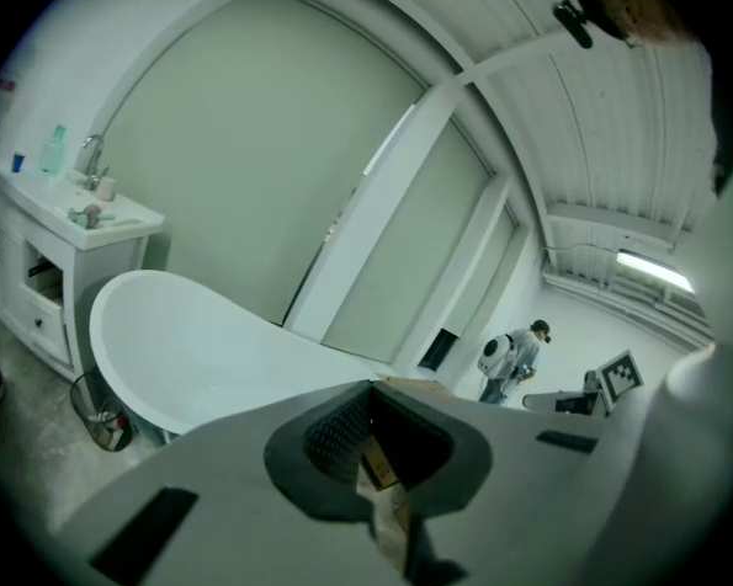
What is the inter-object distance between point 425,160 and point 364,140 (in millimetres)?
544

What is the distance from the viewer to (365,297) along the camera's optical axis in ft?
4.536

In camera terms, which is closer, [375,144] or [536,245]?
[375,144]

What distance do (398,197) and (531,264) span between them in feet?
8.499

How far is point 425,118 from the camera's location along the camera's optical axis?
3.330ft

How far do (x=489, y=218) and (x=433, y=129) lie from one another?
1.003 m

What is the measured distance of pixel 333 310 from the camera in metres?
1.217

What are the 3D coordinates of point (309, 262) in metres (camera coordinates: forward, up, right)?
(1.137, 0.189, -0.358)

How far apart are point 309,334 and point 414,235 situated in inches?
42.21

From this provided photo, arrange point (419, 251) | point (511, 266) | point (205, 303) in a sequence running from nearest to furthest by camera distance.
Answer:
point (205, 303) → point (419, 251) → point (511, 266)

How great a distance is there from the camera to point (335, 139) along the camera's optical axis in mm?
927

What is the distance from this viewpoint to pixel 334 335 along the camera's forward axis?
1.367 meters

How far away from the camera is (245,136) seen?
0.714 meters

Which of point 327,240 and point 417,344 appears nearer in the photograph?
point 327,240

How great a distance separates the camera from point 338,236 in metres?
1.084

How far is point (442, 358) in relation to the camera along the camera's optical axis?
2268 millimetres

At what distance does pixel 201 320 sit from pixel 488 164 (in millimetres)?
2680

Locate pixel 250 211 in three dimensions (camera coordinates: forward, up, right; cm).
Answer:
(88.4, 45.0, -64.4)

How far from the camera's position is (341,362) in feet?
3.605

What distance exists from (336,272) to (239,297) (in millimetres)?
622

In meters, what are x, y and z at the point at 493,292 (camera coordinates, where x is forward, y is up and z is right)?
(2.142, -0.002, 1.650)

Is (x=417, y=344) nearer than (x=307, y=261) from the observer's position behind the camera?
No

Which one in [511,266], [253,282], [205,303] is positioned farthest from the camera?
[511,266]
